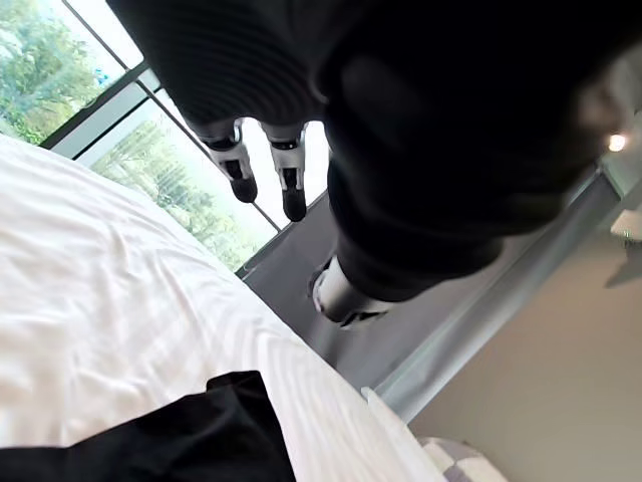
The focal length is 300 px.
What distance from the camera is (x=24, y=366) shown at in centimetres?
19.3

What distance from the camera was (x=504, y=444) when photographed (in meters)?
1.61

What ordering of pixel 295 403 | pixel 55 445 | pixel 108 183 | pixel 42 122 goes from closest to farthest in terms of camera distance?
pixel 55 445 < pixel 295 403 < pixel 108 183 < pixel 42 122

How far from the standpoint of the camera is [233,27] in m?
0.06

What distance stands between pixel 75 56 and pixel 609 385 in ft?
12.25

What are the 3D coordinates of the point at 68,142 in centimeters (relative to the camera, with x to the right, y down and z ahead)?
(-163.5, -68.1, 186.7)

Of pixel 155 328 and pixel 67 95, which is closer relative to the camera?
pixel 155 328

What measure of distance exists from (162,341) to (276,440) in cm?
17.9

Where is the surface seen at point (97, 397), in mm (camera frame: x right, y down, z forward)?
(-173, 108, 223)

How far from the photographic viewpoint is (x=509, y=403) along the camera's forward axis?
1.79 metres

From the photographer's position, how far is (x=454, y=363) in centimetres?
223.5

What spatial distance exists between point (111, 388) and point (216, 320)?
0.32 m

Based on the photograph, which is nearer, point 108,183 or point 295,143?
point 295,143

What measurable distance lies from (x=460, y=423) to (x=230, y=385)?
1931 millimetres

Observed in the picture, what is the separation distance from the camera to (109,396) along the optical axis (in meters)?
0.23

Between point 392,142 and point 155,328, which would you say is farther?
point 155,328

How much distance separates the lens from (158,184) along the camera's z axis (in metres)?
2.09

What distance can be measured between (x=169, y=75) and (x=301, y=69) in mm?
34

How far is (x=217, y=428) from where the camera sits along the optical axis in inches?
11.24

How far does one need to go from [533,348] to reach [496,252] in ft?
7.78

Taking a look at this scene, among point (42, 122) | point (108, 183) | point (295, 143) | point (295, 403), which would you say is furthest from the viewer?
point (42, 122)

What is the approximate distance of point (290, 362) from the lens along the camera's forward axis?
0.76 meters

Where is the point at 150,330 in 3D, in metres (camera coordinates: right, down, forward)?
(-0.213, 0.094, 0.357)
